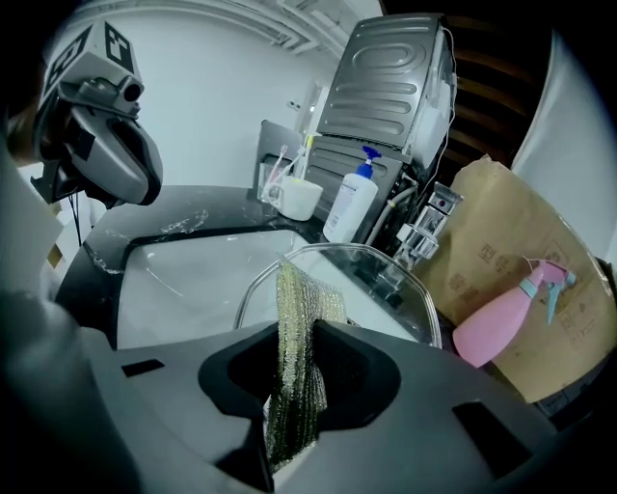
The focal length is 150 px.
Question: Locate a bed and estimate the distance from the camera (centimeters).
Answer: not visible

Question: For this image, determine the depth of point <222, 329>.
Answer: ~19.4 cm

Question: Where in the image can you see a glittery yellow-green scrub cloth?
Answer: <294, 323>

